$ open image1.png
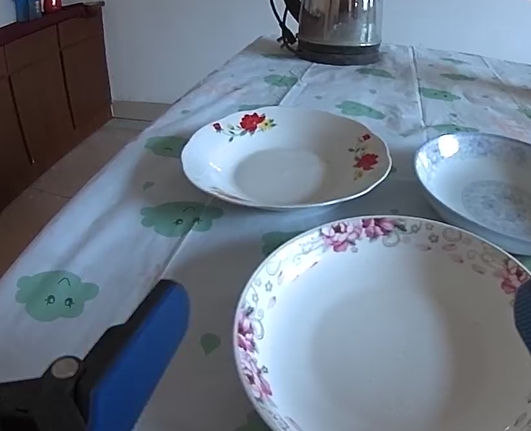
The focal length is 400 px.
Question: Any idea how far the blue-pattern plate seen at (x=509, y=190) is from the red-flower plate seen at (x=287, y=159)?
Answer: 212 mm.

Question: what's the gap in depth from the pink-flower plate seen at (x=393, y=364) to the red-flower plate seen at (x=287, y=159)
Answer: 178 mm.

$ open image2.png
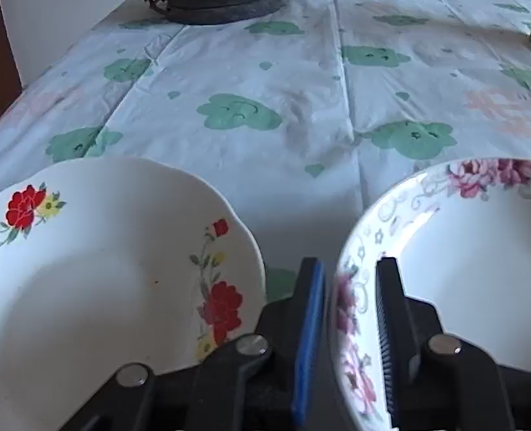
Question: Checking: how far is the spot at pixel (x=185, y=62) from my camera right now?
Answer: 345 mm.

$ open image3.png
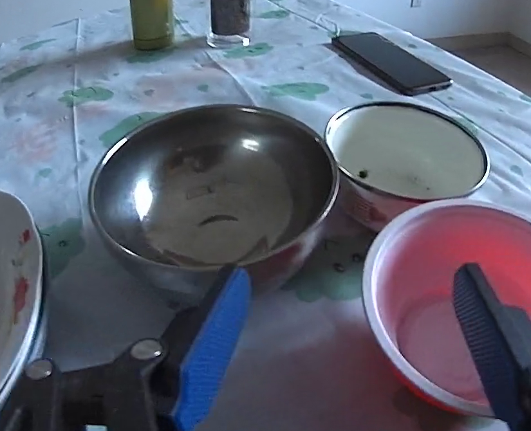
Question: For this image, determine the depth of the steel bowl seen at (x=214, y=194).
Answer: 227 mm.

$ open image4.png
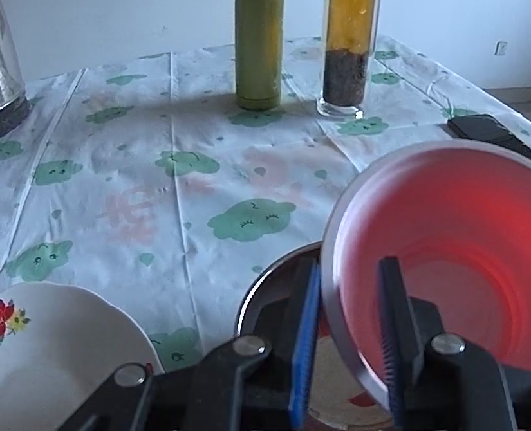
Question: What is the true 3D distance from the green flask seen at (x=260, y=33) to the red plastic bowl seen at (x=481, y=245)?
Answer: 362 mm.

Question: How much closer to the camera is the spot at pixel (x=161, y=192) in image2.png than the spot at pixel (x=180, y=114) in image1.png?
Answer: 276 mm.

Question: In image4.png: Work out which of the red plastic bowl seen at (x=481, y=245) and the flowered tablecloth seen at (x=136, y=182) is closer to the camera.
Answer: The red plastic bowl.

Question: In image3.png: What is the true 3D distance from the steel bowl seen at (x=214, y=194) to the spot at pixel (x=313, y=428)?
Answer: 136 mm.

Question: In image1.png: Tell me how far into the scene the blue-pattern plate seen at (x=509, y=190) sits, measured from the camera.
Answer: 309 mm.

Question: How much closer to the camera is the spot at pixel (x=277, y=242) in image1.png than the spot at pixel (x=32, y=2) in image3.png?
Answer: 1028 mm.

